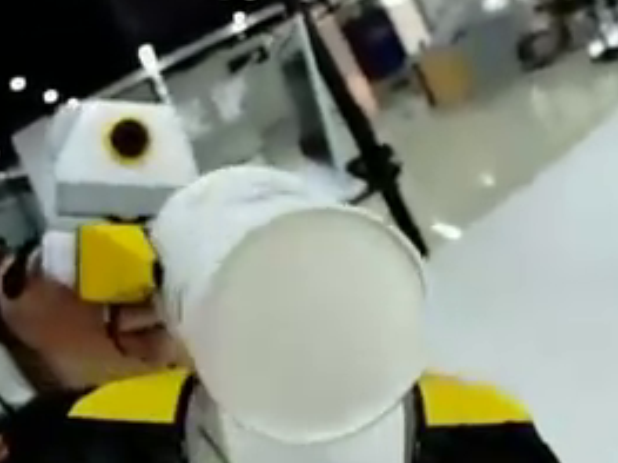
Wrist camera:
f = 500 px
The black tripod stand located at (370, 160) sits 32.8 in from the camera.
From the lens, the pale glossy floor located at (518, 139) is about 145.5 in away.
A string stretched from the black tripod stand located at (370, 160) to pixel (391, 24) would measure 220.0 in.
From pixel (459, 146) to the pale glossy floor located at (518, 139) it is 26.3 in.
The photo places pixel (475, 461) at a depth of 3.2 in.
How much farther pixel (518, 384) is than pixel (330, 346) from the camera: 12.0 in.
